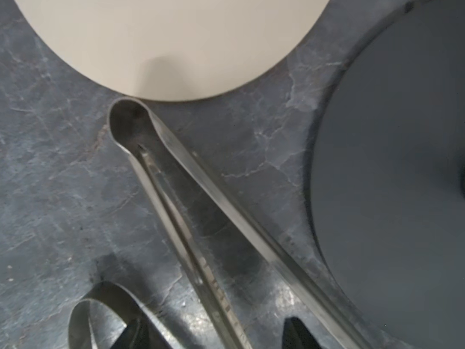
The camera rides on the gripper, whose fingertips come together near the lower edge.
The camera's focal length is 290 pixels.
Along the line the hand is pointing, how far ahead of the fingertips does the steel tong at column 216, row 287 lie?
Around 0.028 m
